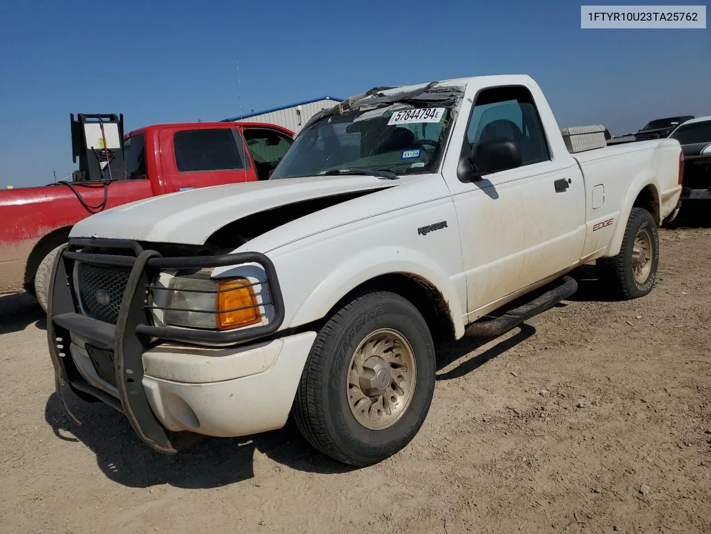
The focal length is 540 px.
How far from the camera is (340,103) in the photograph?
4223 mm

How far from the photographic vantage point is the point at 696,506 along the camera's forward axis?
2232 mm

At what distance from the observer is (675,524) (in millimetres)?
2156

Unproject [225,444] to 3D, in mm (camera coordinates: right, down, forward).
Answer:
(-763, 1040, 3145)

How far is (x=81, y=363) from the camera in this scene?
2.80 meters

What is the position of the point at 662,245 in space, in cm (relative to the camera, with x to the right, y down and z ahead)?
(448, -31, 782)

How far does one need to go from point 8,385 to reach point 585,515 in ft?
14.2

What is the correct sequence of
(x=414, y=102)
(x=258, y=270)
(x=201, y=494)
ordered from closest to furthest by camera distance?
1. (x=258, y=270)
2. (x=201, y=494)
3. (x=414, y=102)

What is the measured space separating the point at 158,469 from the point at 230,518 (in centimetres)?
70

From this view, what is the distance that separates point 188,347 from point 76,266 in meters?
1.08

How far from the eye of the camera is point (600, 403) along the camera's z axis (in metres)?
3.18

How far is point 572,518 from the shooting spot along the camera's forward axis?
2.25 metres

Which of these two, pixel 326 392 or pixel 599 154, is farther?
pixel 599 154

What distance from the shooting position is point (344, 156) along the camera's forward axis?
375 centimetres

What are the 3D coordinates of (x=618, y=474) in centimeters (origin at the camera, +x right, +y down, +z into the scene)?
(122, 96, 249)

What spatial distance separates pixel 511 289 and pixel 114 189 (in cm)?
436

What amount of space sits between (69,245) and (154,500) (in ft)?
4.65

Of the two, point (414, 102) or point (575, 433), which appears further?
point (414, 102)

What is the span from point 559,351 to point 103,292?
3.15 metres

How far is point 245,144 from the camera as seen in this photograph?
628 centimetres

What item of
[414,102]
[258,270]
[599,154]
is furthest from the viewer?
[599,154]

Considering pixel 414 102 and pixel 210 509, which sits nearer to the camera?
pixel 210 509

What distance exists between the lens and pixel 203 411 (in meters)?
2.21
